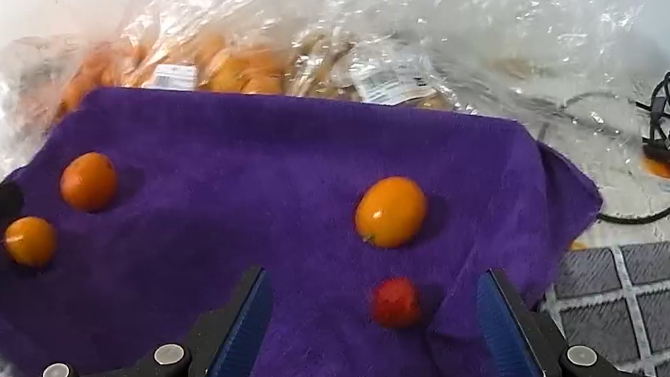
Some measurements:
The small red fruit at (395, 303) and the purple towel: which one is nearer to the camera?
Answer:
small red fruit
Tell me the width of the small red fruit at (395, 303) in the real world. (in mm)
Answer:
20
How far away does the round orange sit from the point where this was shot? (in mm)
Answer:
215
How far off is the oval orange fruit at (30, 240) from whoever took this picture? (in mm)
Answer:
180
